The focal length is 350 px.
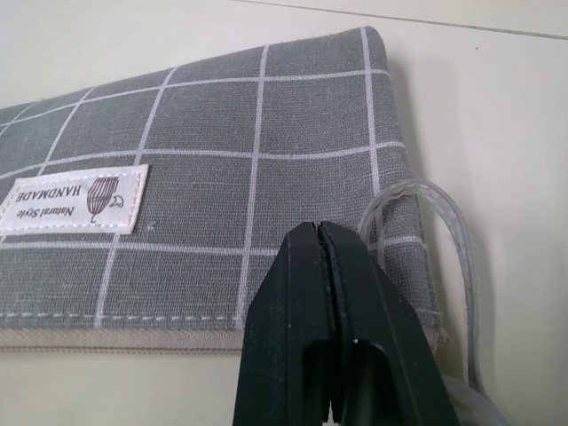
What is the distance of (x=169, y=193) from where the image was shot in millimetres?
113

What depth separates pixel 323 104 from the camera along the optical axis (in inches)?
4.96

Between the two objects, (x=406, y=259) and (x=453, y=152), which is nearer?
(x=406, y=259)

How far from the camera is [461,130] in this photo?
0.13 meters

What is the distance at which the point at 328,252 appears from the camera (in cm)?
7.7

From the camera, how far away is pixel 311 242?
8.0 cm

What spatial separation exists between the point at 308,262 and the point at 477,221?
0.07 m

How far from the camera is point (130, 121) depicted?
0.445 feet

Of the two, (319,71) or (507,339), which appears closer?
(507,339)

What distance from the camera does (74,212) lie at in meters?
0.12

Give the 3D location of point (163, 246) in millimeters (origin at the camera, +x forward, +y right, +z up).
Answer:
(105, -35, -10)

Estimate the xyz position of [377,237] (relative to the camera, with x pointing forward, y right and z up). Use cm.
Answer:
(9.7, 2.7, -0.7)

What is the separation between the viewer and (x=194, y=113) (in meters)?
0.13

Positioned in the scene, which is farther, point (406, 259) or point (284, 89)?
point (284, 89)

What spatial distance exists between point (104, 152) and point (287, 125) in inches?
2.68

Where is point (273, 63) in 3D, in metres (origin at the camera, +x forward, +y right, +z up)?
(0.139, -0.002, 0.059)

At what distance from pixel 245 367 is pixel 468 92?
13.9 centimetres

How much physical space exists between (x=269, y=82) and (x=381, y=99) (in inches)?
1.67

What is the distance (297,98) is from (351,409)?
0.338 feet

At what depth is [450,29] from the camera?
163 millimetres

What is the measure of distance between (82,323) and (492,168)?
0.453 feet
